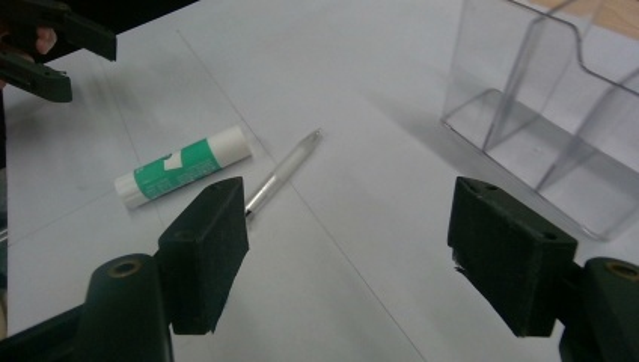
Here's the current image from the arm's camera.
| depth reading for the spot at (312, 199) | 226 millimetres |
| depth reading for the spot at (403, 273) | 187 millimetres |
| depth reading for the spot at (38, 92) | 222 millimetres |
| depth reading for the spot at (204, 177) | 249 millimetres |
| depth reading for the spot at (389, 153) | 237 millimetres |
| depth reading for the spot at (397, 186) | 220 millimetres |
